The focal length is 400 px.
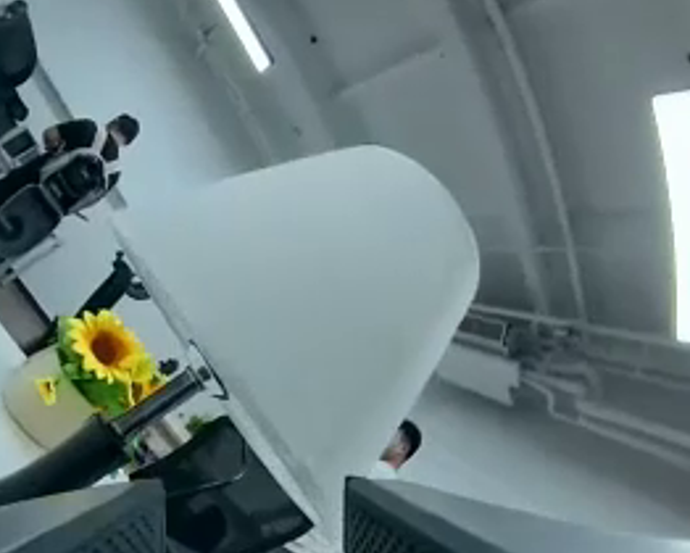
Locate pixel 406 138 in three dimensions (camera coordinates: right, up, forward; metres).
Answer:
(0.549, 1.172, 3.360)

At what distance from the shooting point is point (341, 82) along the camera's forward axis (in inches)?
136.24

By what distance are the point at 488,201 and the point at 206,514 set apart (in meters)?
2.940

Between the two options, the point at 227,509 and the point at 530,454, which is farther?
the point at 530,454

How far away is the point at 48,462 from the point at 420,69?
128.13 inches

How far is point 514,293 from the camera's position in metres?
3.479

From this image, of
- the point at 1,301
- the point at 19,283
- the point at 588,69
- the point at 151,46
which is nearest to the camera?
the point at 588,69

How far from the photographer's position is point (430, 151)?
327.9 centimetres

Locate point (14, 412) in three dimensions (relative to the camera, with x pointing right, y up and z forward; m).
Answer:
(-0.346, -0.149, 0.320)

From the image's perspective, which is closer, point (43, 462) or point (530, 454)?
point (43, 462)

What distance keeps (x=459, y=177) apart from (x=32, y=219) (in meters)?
3.052

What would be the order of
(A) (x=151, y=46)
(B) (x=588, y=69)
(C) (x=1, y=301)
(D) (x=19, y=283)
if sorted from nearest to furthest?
(B) (x=588, y=69) < (C) (x=1, y=301) < (D) (x=19, y=283) < (A) (x=151, y=46)

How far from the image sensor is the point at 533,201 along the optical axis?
9.381 ft

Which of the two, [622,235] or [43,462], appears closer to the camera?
[43,462]

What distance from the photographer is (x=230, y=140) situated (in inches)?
163.70

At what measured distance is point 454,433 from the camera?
342.3cm

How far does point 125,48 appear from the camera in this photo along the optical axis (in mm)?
3409

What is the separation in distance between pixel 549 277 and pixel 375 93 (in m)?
2.039

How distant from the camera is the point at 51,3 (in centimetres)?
291.3

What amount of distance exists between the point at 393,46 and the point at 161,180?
257.9 cm

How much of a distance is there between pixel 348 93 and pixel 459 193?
129.8 centimetres

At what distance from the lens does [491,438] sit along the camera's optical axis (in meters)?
3.245

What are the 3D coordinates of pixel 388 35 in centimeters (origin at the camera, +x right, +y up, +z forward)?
(39.3, 184.4, 285.4)
